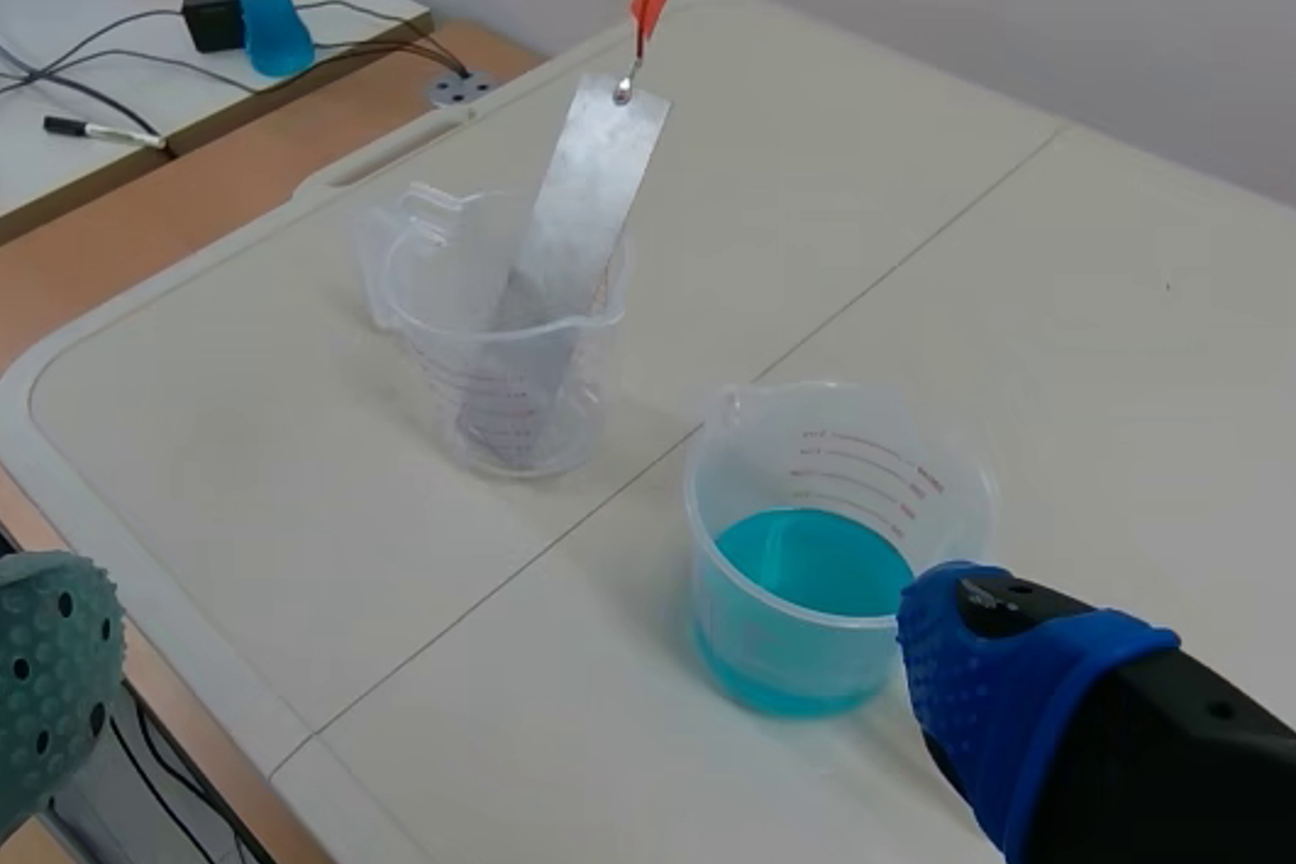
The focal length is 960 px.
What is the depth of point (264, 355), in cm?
44.9
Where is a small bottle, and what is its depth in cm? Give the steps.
Position in the image: (279, 42)
Endpoints: (244, 37), (305, 30)
Apparent size = √((305 - 244)² + (37 - 30)²) = 61 px
True size ≈ 6.2 cm
Depth = focal length · true size / apparent size = 960 · 6.2 / 61 = 97.6 cm
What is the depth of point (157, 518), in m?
0.396
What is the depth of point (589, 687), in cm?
34.6
